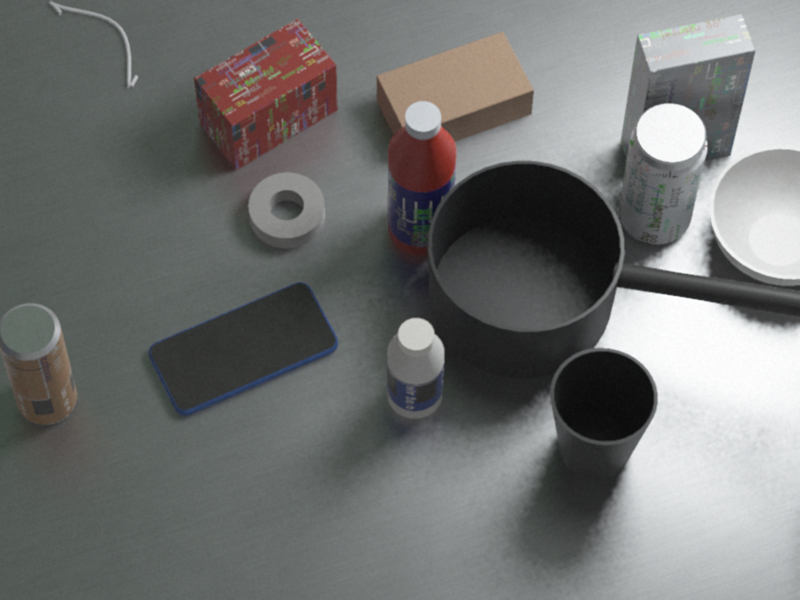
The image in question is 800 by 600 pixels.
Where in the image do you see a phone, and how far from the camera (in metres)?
(242,348), 2.206 metres

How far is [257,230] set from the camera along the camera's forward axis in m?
2.258

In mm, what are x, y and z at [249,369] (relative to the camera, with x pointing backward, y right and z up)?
(-2196, -133, -61)

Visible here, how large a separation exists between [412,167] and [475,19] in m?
0.295

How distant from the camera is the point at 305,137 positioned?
2319 mm

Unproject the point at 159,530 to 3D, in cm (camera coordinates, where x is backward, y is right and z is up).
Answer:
(-213.3, -20.6, -19.7)

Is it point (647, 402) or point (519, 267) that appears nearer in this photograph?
point (647, 402)

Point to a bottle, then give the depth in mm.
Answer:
(418,176), 2142 mm

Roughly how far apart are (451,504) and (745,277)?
0.348 metres

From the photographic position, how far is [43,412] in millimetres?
2153

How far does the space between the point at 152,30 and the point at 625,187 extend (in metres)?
0.488

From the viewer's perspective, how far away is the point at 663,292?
2.139 meters

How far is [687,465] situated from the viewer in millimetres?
2164

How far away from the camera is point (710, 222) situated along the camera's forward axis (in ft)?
7.475

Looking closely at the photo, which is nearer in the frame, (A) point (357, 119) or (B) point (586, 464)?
(B) point (586, 464)

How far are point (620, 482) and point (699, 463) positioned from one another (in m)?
0.072

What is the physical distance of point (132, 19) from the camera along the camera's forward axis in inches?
93.70

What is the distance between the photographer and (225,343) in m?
2.208

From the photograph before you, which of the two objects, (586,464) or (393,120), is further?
(393,120)
